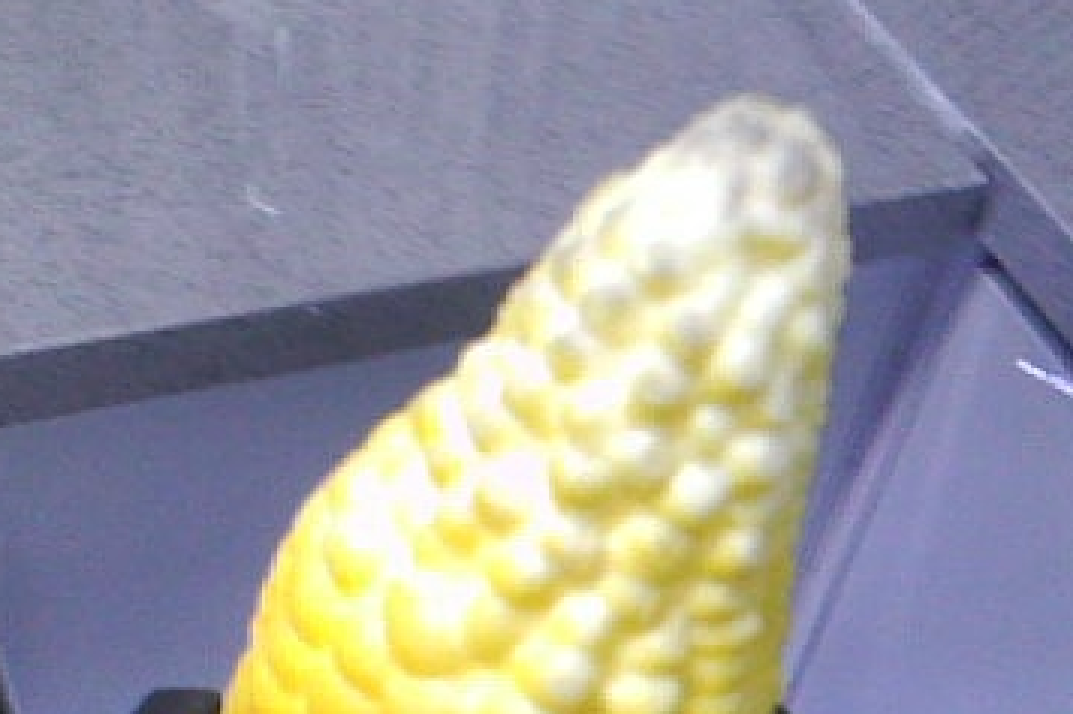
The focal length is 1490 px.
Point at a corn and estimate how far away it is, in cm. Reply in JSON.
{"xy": [504, 694], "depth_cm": 9.3}
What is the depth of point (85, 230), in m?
0.586
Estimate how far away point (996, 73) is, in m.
0.686
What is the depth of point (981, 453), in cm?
72.3
